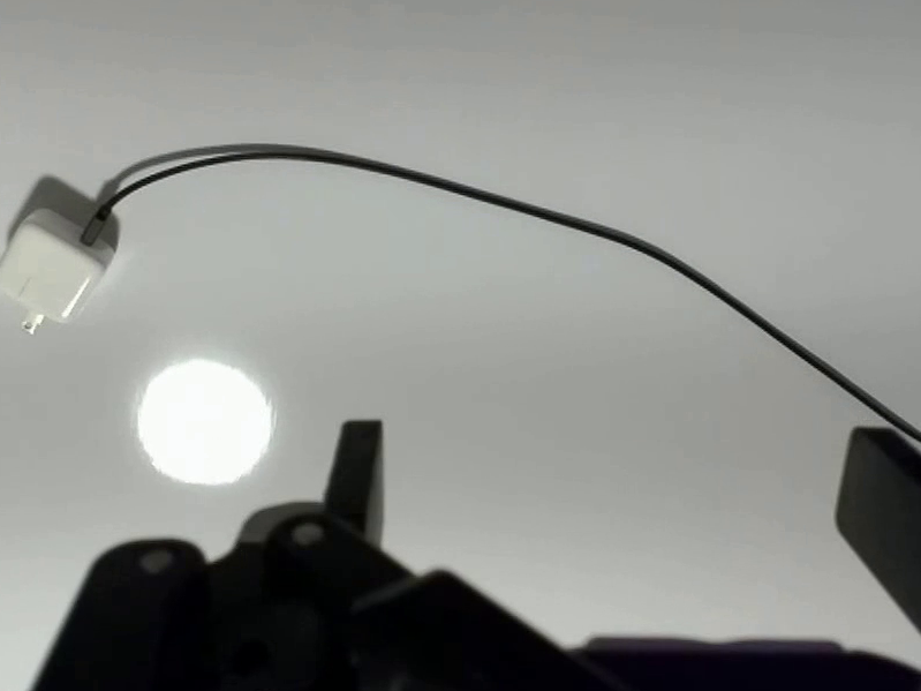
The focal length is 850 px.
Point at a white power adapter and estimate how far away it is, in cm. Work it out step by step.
Position in the image: (50, 268)
Opposite edges: (24, 307), (76, 225)
Apparent size = sqrt((76 - 24)^2 + (307 - 225)^2) = 97 px
Physical size ≈ 5.1 cm
Depth = focal length * physical size / apparent size = 850 * 5.1 / 97 = 44.7 cm
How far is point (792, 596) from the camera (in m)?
0.638
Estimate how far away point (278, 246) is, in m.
0.467
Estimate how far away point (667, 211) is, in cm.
48.4
